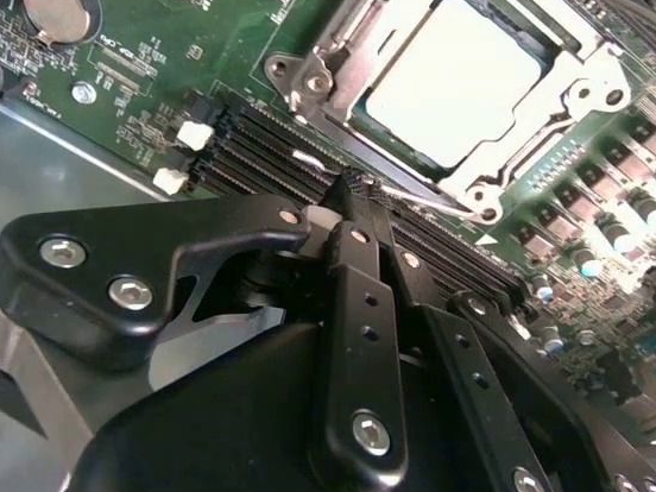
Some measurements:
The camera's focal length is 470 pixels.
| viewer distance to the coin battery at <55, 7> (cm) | 13.9 |
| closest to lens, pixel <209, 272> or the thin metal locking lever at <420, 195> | pixel <209, 272> |
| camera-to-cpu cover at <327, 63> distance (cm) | 14.5 |
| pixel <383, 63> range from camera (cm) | 14.3 |
